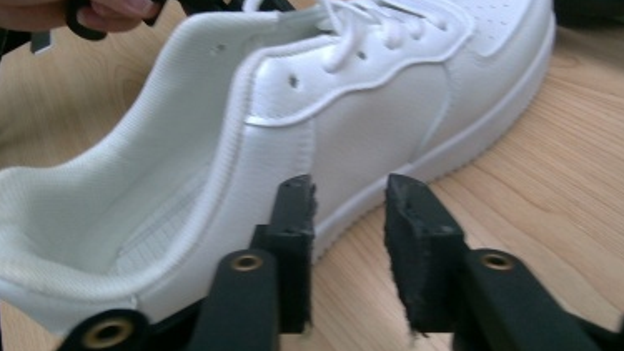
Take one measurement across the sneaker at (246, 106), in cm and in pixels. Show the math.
Physical span ~ 10.4 cm
Endpoints: (191, 19), (332, 242)
Span in pixels = sqrt((332 - 191)**2 + (242 - 19)**2) = 264 px
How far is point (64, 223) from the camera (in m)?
0.137
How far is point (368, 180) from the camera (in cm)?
15.3
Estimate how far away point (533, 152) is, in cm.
18.6
